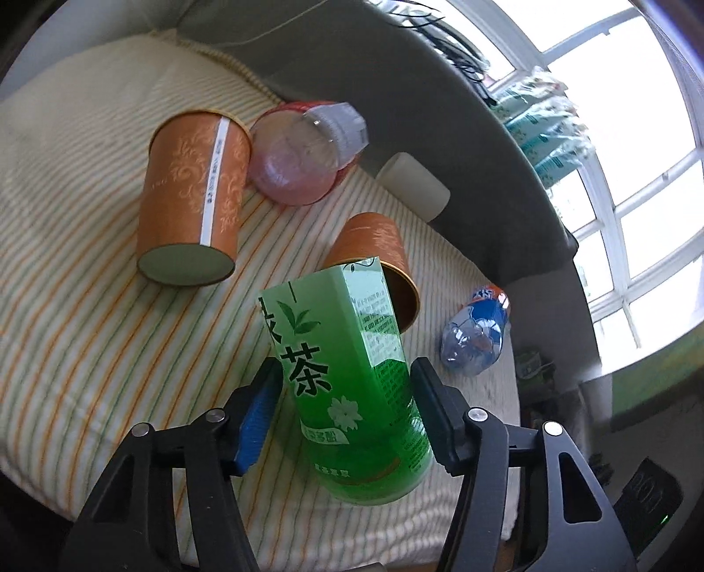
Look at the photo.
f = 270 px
### Please determine whether the spot at pixel (393, 192) is closer to the camera than the pink-red cup at (304, 159). (Y/N)
N.

### Which of the spot at pixel (240, 232) and the green tea cup at (348, 379) is at the front, depth-wise?
The green tea cup at (348, 379).

### What's the 3D distance the pink-red cup at (304, 159) to the spot at pixel (220, 364)? A rough figure will do.
About 6 inches.

### Can you estimate how far the spot at pixel (393, 192) is from the green tea cup at (348, 379)? A rough figure will do.
About 13 inches.

